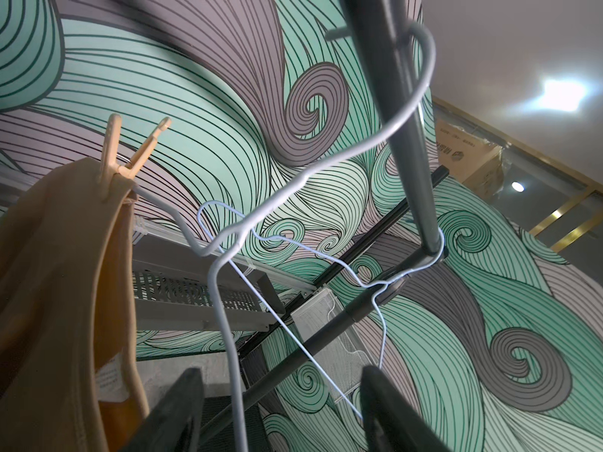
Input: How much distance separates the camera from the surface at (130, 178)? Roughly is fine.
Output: About 7 inches.
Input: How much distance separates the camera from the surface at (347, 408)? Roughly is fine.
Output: About 30 inches.
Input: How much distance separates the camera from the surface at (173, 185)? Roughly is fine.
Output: About 16 inches.
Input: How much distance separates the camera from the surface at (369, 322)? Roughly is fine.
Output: About 32 inches.
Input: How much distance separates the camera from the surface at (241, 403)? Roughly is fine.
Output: About 3 inches.
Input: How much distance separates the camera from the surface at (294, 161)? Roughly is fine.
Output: About 20 inches.
